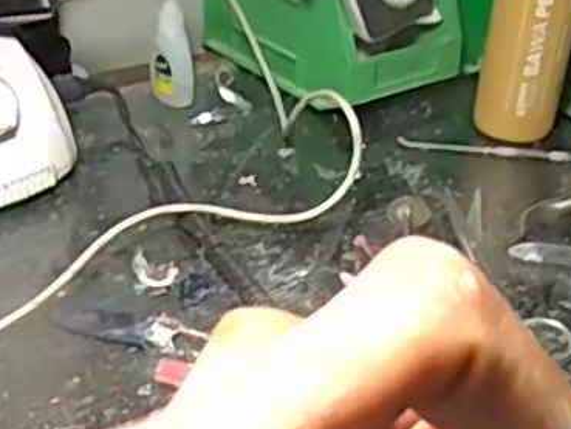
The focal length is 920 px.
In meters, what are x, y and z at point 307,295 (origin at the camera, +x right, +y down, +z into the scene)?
(0.010, 0.038, 0.429)

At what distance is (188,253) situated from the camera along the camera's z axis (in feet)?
1.489

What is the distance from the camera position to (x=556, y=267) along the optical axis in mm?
456

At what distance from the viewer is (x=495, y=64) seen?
561 mm

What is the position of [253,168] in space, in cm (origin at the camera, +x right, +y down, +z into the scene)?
(-1.8, -2.6, 52.3)

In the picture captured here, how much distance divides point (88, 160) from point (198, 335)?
0.171 meters

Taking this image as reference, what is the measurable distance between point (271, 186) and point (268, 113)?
0.312 feet

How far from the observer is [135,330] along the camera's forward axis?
395 mm

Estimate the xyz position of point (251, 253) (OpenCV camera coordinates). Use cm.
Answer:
(-1.7, 1.9, 45.6)

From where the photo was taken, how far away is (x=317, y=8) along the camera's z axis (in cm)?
57.4

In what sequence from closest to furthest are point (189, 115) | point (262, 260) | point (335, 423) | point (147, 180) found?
point (335, 423), point (262, 260), point (147, 180), point (189, 115)

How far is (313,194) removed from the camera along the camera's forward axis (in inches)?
20.03

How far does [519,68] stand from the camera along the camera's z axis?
547 mm

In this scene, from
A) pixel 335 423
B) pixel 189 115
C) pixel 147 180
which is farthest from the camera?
pixel 189 115

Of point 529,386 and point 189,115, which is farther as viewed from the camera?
point 189,115

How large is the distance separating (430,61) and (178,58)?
16.6cm

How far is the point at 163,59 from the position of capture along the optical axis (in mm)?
586

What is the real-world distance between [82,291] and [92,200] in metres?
0.085

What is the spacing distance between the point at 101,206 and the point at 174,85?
0.130 m

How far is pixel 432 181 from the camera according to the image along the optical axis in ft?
1.720

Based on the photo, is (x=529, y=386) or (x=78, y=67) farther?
(x=78, y=67)

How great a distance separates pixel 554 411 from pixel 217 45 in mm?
567

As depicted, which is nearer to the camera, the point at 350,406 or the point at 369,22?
the point at 350,406
